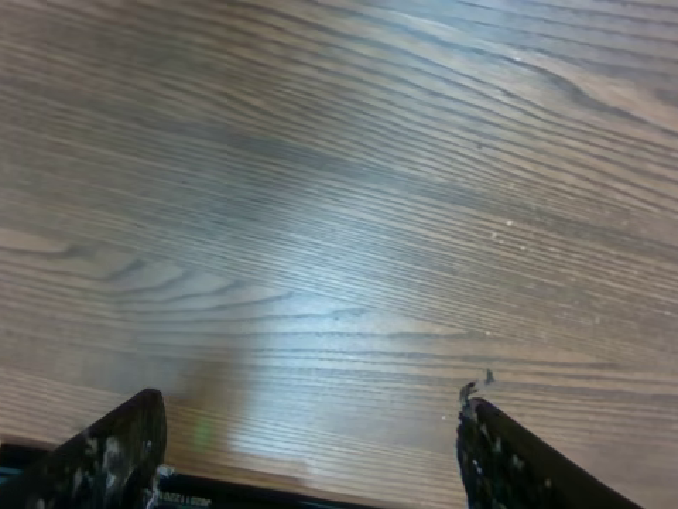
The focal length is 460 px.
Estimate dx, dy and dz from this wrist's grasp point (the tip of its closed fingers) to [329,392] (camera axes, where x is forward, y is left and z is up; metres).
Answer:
(0.238, 0.002, -0.066)

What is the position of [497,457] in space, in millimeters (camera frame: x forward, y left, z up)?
(77, -26, -34)

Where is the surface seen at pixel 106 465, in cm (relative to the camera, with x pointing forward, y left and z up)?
(6.8, 3.6, -3.2)

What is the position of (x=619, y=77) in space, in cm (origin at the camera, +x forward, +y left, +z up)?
(22.8, -13.6, 8.6)

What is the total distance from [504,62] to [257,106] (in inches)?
4.82

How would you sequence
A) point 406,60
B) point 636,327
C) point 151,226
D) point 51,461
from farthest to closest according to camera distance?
point 636,327 → point 151,226 → point 406,60 → point 51,461

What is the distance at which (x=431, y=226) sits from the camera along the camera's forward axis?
0.267m

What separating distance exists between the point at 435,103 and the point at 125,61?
6.09 inches

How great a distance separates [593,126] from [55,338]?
35.4 cm

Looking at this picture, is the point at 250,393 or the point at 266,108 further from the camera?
the point at 250,393

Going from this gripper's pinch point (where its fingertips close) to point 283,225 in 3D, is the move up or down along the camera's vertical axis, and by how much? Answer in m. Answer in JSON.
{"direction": "up", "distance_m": 0.051}

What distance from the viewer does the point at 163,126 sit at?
0.235m

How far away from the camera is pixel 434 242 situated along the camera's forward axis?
0.272 meters

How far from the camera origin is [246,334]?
30.5 centimetres

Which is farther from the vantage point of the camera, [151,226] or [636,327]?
[636,327]

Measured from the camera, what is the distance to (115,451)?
0.232 ft

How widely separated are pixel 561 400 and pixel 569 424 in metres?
0.029

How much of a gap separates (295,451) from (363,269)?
0.589ft

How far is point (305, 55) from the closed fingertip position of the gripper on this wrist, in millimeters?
180

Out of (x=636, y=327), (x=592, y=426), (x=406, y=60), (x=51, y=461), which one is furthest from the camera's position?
(x=592, y=426)

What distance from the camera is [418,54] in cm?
22.1

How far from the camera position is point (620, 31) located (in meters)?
0.218

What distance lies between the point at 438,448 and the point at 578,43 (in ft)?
0.968

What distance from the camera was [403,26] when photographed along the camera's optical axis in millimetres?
214

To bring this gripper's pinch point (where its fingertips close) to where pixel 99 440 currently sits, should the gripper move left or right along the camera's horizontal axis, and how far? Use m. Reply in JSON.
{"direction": "left", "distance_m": 0.032}

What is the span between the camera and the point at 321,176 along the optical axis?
0.820ft
